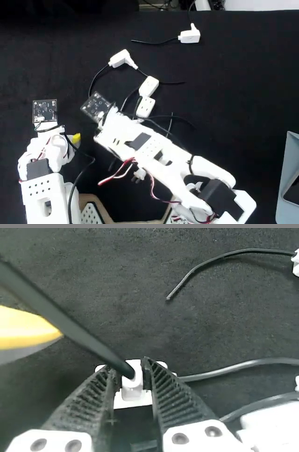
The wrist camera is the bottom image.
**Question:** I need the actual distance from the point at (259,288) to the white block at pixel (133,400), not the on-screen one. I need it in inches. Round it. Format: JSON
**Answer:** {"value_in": 6}

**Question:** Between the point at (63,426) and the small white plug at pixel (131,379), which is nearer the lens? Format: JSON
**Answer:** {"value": "point at (63,426)"}

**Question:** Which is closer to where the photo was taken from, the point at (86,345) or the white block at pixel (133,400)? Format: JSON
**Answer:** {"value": "point at (86,345)"}

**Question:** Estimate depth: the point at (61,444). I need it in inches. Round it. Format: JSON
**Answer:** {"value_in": 3}

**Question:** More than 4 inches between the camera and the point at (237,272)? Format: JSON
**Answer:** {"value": true}

